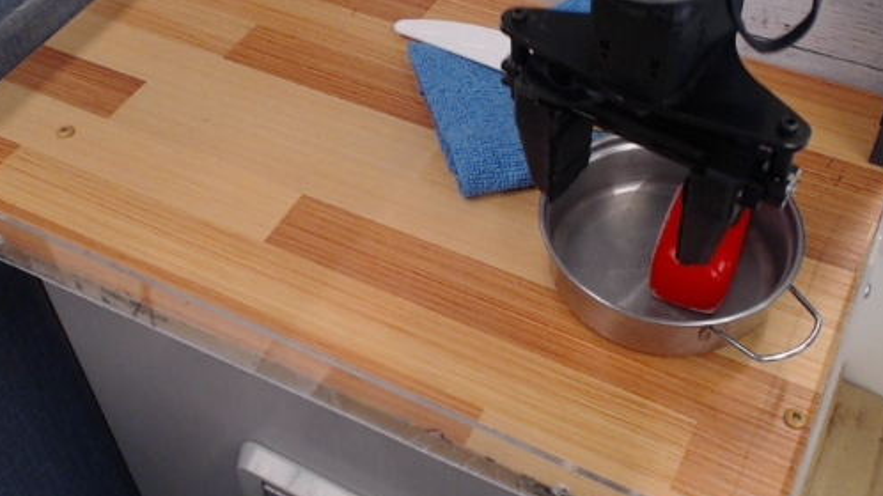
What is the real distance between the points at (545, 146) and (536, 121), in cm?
1.1
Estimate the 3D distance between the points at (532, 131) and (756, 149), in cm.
7.5
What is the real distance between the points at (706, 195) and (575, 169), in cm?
7.0
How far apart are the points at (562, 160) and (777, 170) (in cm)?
8.0
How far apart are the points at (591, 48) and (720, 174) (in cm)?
5.3
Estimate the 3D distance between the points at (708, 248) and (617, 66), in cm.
6.9
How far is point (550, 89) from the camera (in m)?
0.350
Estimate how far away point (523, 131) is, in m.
0.361
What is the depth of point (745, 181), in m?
0.318
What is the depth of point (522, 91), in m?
0.348
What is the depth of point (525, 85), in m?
0.348
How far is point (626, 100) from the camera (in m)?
0.320
